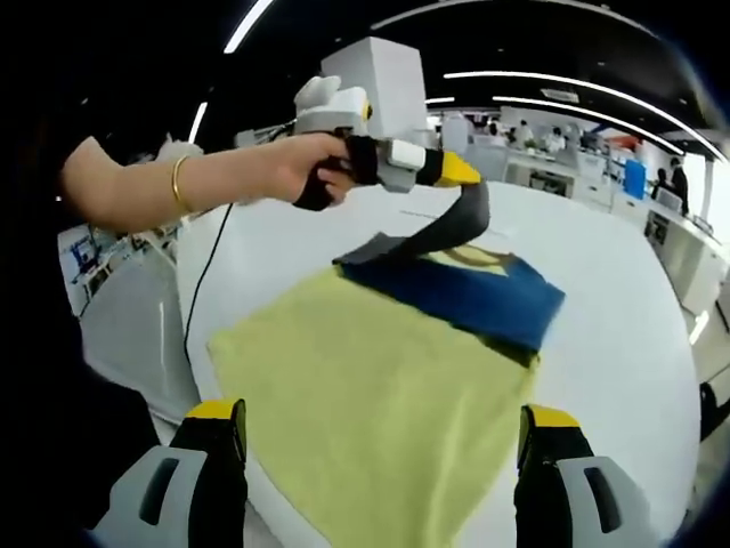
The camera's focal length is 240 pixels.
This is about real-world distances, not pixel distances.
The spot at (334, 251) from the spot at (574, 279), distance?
About 43.9 centimeters.
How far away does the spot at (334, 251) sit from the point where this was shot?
About 46.0 centimeters.
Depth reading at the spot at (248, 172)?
About 16.3 centimeters.
